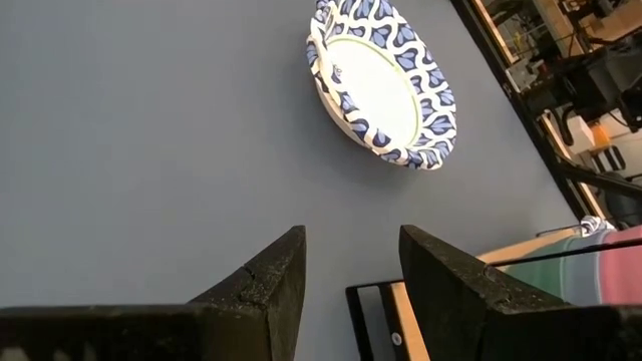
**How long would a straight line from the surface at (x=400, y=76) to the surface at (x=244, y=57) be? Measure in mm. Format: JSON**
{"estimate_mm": 169}

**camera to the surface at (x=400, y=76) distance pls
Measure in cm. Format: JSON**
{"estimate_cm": 34.6}

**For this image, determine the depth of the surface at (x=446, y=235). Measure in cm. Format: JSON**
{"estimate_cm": 35.1}

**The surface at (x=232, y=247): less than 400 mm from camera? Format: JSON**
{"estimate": true}

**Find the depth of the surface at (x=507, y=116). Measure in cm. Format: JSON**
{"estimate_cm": 59.1}

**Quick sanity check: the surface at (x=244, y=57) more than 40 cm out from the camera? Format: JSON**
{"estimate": false}

